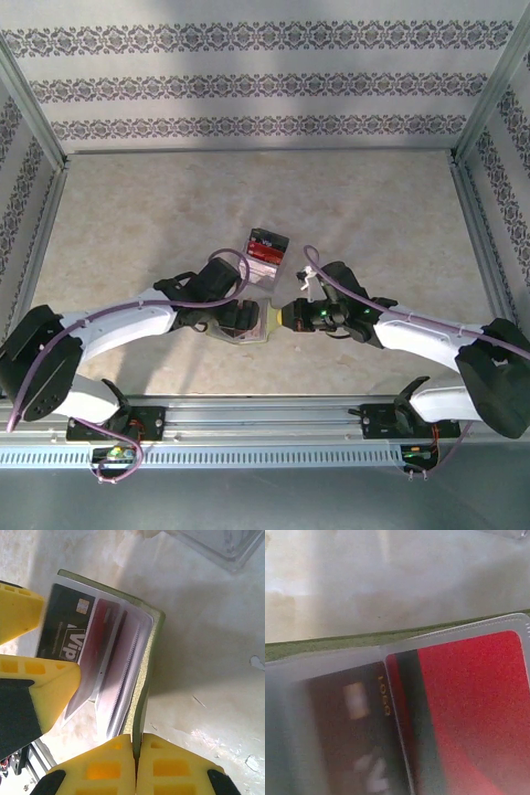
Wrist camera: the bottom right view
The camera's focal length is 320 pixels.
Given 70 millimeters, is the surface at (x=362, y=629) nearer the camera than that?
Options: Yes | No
No
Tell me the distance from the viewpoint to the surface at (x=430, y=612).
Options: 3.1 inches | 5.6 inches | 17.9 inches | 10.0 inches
5.6 inches
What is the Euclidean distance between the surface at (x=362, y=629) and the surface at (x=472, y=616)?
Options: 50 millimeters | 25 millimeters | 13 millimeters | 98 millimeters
50 millimeters
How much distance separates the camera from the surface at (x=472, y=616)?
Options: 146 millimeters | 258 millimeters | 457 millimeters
146 millimeters
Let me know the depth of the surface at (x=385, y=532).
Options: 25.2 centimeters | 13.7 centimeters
13.7 centimeters
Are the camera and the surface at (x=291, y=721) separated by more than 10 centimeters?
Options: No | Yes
No
